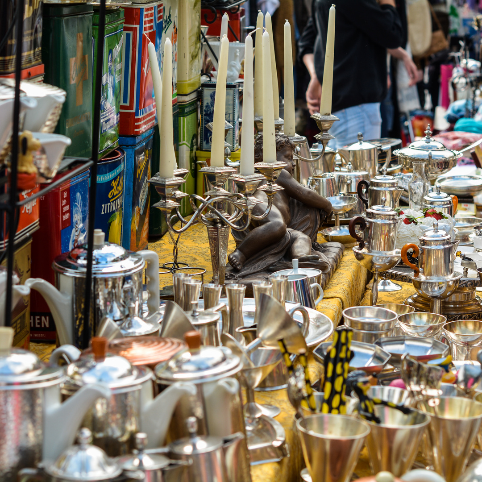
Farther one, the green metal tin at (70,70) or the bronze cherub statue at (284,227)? The bronze cherub statue.
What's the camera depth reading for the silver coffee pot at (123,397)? Approx. 1.49 meters.
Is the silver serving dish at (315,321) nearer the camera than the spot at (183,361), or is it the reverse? The spot at (183,361).
